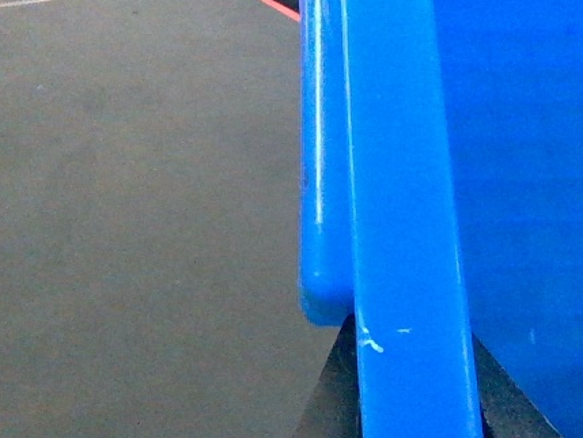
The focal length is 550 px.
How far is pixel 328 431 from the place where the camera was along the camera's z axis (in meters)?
0.074

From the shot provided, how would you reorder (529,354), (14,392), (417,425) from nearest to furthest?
(417,425)
(529,354)
(14,392)

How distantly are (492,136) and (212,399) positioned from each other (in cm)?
28.6

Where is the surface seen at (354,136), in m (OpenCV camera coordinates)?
(0.009, -0.012, 0.079)

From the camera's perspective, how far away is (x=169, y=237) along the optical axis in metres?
0.590

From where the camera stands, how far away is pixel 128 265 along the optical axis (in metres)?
0.555

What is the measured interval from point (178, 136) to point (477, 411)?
2.424 feet

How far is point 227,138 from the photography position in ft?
2.522

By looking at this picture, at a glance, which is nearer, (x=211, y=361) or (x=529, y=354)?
(x=529, y=354)

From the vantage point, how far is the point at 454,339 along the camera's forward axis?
7.0cm

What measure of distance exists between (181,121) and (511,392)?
2.546ft

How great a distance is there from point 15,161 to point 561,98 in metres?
0.682

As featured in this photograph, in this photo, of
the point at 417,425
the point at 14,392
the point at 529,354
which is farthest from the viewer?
the point at 14,392

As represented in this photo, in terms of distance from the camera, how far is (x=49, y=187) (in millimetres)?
680

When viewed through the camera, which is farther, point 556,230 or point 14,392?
point 14,392

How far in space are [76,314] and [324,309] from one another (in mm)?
470

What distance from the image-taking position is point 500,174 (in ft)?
0.824

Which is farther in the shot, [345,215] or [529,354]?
[529,354]

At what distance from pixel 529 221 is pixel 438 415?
19.9 cm

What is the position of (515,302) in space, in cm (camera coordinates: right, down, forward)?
(9.7, 3.6, 22.9)

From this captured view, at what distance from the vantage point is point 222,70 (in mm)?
946

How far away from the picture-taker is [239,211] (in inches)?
24.56

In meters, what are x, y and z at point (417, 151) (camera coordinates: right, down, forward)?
(0.018, -0.010, 0.077)
